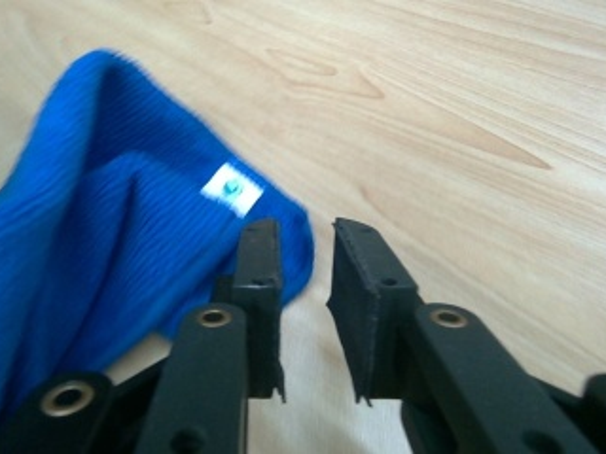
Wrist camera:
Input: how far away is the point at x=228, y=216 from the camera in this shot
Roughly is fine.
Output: 0.13 meters
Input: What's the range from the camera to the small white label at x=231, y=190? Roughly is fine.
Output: 0.15 meters
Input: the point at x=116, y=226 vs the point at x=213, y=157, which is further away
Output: the point at x=213, y=157
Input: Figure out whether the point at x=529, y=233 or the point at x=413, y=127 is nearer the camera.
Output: the point at x=529, y=233
